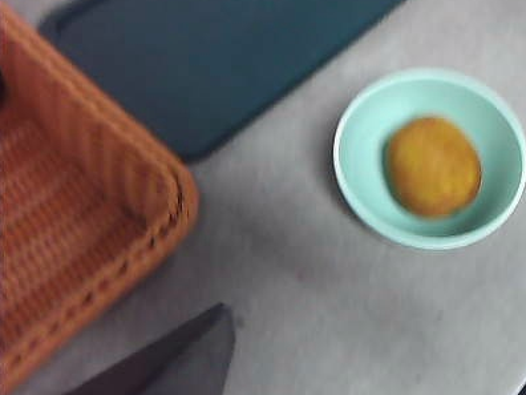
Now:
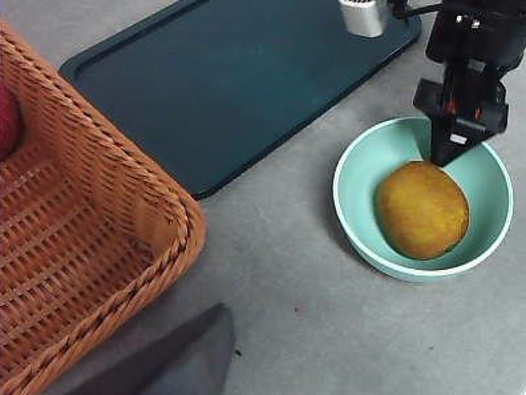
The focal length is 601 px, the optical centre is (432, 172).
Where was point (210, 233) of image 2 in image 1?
[206, 199]
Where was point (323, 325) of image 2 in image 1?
[328, 293]
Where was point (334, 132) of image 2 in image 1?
[335, 87]
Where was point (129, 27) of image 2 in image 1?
out of view
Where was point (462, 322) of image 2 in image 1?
[473, 289]
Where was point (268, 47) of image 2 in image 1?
out of view
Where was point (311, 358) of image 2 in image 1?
[316, 328]
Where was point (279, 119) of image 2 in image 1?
[277, 74]
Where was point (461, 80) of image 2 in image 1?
moved
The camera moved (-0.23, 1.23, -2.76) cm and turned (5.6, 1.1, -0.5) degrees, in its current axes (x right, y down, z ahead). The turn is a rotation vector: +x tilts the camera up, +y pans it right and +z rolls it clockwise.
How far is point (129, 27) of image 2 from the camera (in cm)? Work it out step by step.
Match in image 1: out of view, so can't triangulate
Depth ≈ 49.4 cm
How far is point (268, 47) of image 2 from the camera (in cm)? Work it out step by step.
Match in image 1: out of view, so can't triangulate
Depth ≈ 50.8 cm
